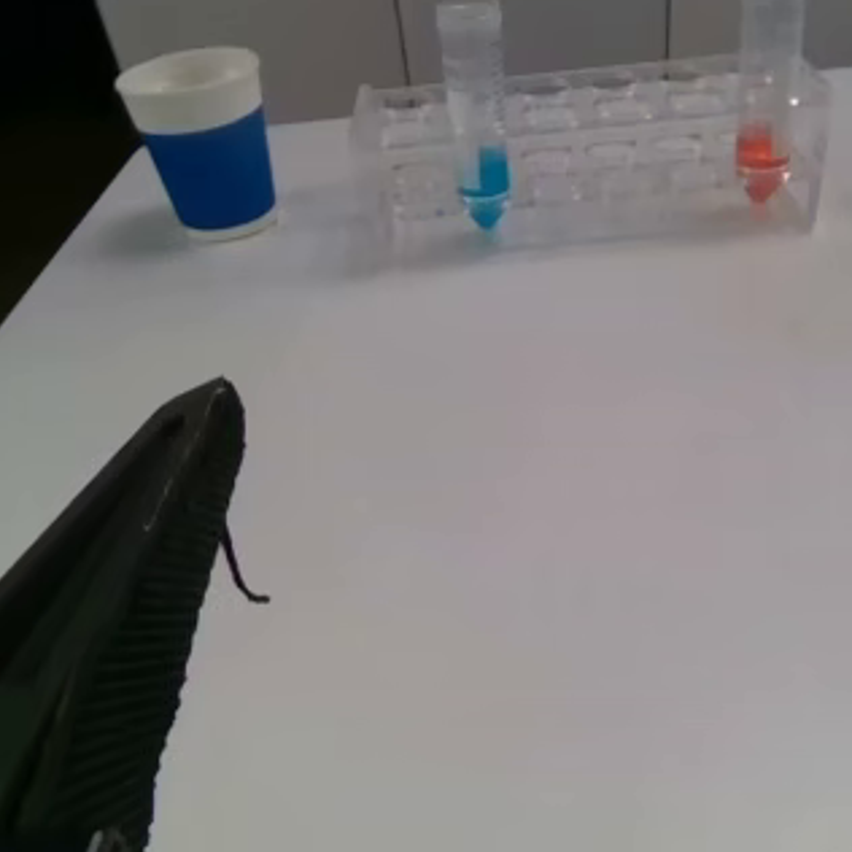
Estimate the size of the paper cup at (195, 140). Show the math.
True span ≈ 10.8 cm
Edges: (184, 51), (208, 238)
Span in pixels = √((208 - 184)² + (238 - 51)²) = 189 px
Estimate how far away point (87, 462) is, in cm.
36.6
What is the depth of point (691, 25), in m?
1.26
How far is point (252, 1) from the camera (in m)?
1.17
